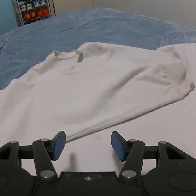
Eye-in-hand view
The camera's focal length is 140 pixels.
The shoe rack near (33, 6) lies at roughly 1.704 metres from the camera.
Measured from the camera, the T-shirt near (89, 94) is 0.263 metres away.
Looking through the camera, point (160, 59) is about 0.327 metres away.
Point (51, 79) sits 0.312 metres from the camera.
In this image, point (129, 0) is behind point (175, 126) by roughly 1.405 metres.
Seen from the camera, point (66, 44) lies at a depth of 0.455 metres.
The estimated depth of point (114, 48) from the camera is 0.350 metres.
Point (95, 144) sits 0.189 metres from the camera.
